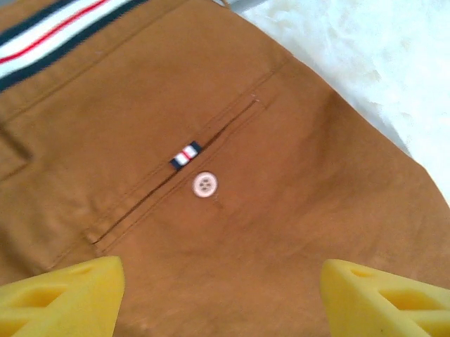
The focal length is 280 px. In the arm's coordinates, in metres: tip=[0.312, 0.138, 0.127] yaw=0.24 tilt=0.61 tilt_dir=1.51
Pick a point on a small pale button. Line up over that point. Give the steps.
Small pale button: pixel (204, 184)
Spot straight below the gripper: (198, 243)
Gap right in the image: about 0.003 m
Gap up in the image: about 0.034 m
Image right, in the arm's axes = (cos(yaw), sin(yaw)) = (cos(0.24), sin(0.24)) = (0.971, 0.238)
Image up, in the arm's axes = (-sin(yaw), cos(yaw)) = (-0.238, 0.971)
Move = gap right * image right + gap up * image up = 0.003 * (0.971, 0.238) + 0.034 * (-0.238, 0.971) = (-0.005, 0.034) m
Goal = tip + move = (0.312, 0.138) + (-0.005, 0.034) = (0.307, 0.172) m
Distance to move = sqrt((-0.005)^2 + 0.034^2) = 0.034 m
Lined up before moving (within 0.02 m)? 0.034 >= 0.02, so no
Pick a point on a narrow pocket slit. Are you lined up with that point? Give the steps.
Narrow pocket slit: pixel (140, 203)
Spot straight below the gripper: (198, 243)
Gap right in the image: about -0.032 m
Gap up in the image: about 0.023 m
Image right, in the arm's axes = (cos(yaw), sin(yaw)) = (cos(0.24), sin(0.24)) = (0.971, 0.238)
Image up, in the arm's axes = (-sin(yaw), cos(yaw)) = (-0.238, 0.971)
Move = gap right * image right + gap up * image up = -0.032 * (0.971, 0.238) + 0.023 * (-0.238, 0.971) = (-0.037, 0.015) m
Goal = tip + move = (0.312, 0.138) + (-0.037, 0.015) = (0.275, 0.153) m
Distance to move = sqrt((-0.037)^2 + 0.015^2) = 0.040 m
Lined up (within 0.02 m)? 0.040 >= 0.02, so no
